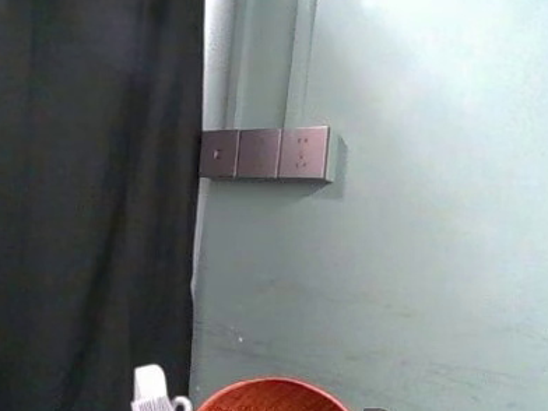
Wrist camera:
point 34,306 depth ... 86.5 cm
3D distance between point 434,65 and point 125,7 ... 52.6 cm
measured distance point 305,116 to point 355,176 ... 14.4 cm
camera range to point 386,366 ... 84.5 cm
